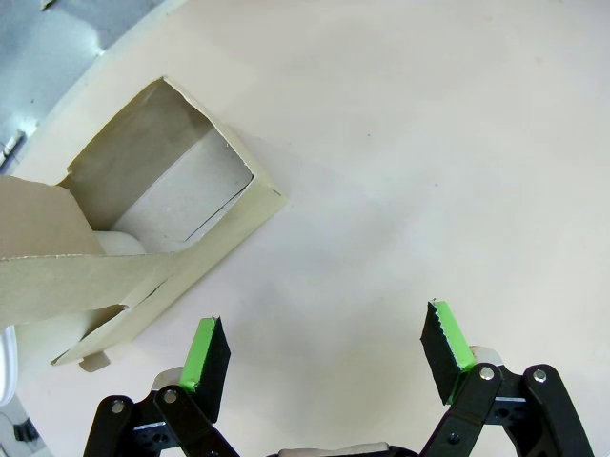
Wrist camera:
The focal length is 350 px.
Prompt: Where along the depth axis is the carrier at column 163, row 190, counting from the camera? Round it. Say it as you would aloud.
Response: ten inches

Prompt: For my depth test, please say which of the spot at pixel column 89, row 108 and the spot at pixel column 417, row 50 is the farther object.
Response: the spot at pixel column 89, row 108

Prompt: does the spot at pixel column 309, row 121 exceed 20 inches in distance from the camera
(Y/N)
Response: N

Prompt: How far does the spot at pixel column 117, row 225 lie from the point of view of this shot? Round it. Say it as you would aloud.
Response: ten inches

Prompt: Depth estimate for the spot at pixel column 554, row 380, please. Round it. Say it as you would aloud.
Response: three inches

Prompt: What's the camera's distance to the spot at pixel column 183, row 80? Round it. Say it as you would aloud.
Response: ten inches

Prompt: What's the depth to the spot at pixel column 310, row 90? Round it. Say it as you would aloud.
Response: ten inches

